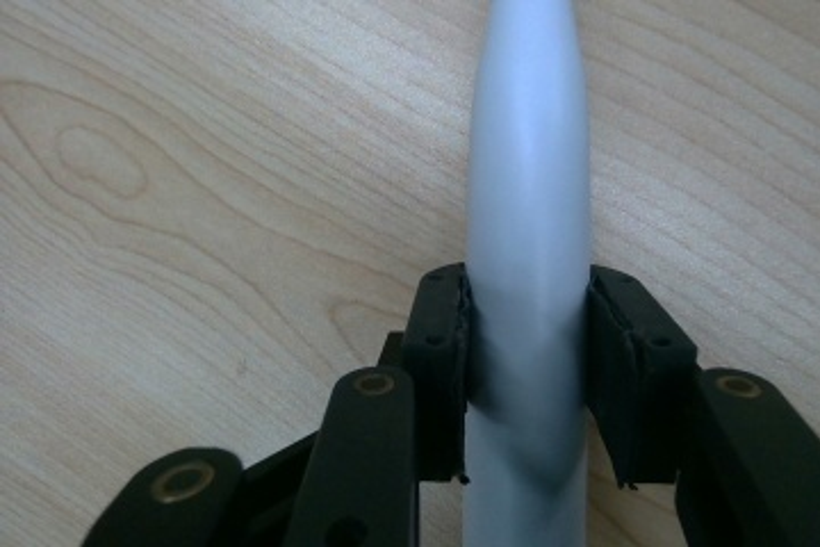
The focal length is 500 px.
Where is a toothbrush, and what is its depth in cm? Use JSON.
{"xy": [527, 231], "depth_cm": 8.2}
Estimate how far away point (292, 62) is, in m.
0.112
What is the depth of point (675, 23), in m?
0.106
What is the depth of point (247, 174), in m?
0.114
